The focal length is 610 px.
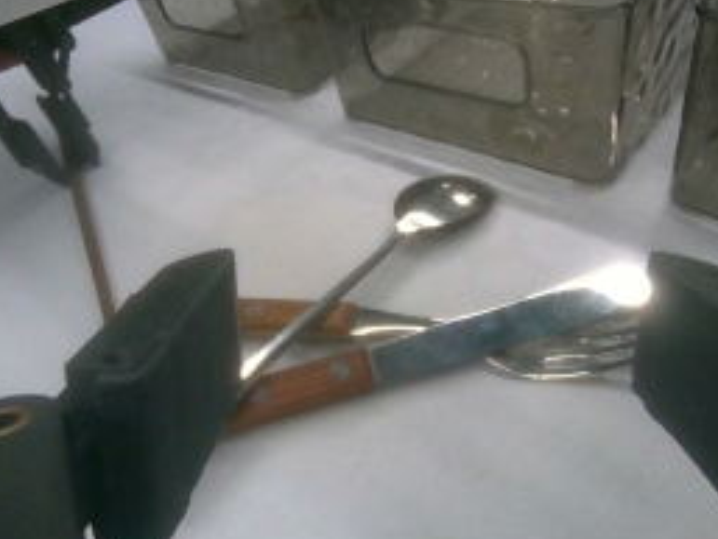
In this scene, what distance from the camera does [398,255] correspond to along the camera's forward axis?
0.25m

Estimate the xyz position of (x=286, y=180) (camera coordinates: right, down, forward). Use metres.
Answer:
(-0.035, -0.044, 0.298)

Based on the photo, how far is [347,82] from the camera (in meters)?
0.30

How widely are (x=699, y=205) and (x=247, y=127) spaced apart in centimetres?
23.3

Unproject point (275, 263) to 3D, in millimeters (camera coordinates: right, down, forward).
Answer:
(-35, -3, 258)

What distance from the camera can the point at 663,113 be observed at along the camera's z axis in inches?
10.28

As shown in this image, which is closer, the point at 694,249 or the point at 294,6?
the point at 694,249

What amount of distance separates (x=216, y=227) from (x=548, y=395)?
168 millimetres

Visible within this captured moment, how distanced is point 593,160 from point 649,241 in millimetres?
40

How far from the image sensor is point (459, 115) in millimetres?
268

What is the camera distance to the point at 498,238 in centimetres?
24.0

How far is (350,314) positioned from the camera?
214 millimetres

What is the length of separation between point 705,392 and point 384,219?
0.616 feet

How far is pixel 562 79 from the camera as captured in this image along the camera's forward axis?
0.22m

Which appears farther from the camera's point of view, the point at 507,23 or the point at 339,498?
the point at 507,23

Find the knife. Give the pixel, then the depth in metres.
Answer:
(448, 347), 0.196 metres

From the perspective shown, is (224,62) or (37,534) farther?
(224,62)

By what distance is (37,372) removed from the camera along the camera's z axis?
0.24 m
